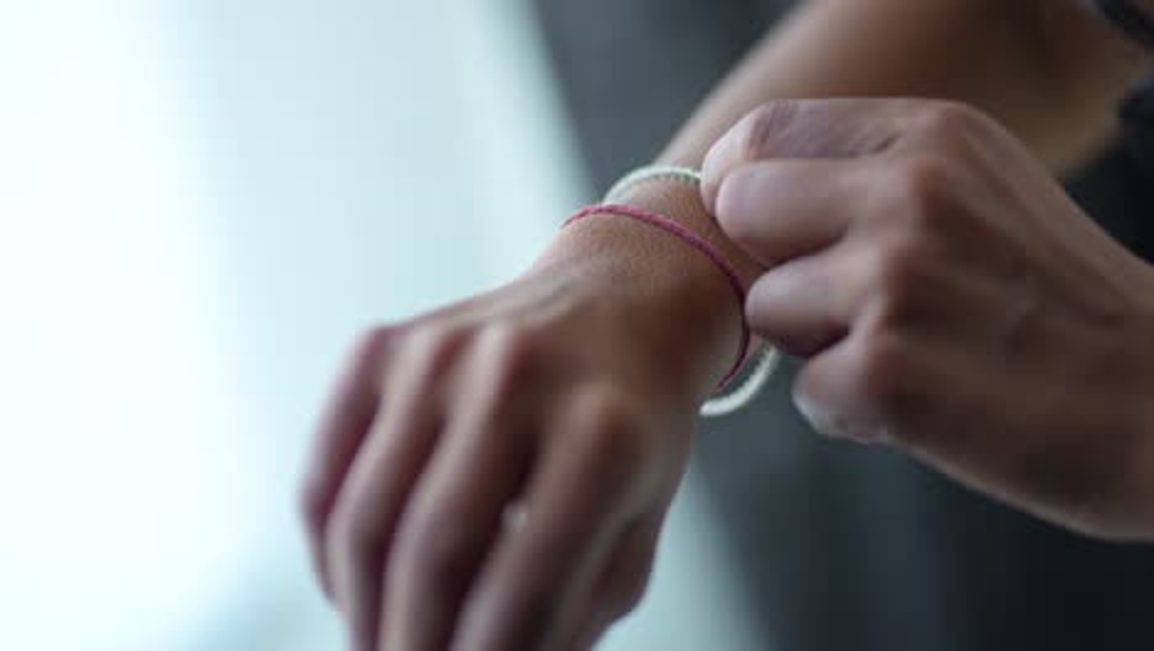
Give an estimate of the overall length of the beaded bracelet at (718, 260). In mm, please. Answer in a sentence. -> I'd put the beaded bracelet at (718, 260) at 63mm.
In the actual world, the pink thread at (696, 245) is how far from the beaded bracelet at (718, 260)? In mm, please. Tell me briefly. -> Estimated: 6mm.
